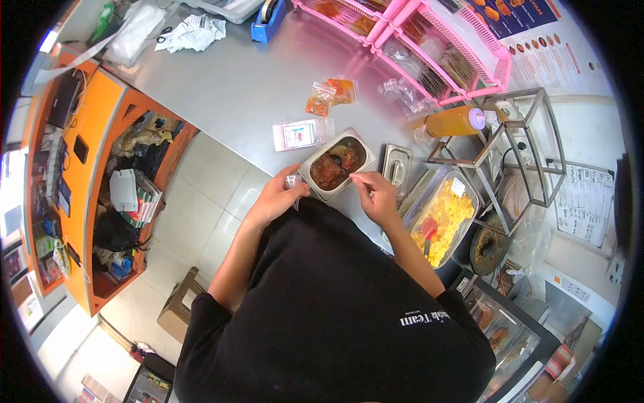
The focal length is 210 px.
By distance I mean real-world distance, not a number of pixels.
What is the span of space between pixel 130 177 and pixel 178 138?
453 mm

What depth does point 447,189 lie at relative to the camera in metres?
0.55

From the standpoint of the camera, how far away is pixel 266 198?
385 millimetres

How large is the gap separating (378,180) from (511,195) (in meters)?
0.80

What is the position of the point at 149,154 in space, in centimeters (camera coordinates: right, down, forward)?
(-127.0, -38.8, 116.3)

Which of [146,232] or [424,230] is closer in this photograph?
[424,230]

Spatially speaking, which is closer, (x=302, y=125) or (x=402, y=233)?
(x=402, y=233)

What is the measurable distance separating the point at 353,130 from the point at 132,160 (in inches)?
69.33

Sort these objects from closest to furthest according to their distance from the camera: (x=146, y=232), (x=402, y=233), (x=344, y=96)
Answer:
(x=402, y=233)
(x=344, y=96)
(x=146, y=232)

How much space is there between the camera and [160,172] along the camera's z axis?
1.19 m

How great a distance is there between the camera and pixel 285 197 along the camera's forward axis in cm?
38.5

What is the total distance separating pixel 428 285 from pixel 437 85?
2.032 feet

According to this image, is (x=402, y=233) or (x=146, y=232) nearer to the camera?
(x=402, y=233)

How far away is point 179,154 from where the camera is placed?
4.114 feet

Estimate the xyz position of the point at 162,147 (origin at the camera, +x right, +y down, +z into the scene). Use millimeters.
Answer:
(-1117, -424, 1161)

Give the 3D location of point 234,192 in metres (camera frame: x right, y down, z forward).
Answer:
(-0.605, -0.094, 1.459)

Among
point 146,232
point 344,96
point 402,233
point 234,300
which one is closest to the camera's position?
point 234,300

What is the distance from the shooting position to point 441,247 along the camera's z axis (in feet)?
1.86

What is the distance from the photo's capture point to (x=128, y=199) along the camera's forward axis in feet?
3.33

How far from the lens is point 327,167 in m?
0.57

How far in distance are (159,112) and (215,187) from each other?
0.74 metres

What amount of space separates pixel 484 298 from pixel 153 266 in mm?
2510

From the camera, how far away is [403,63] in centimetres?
53.7
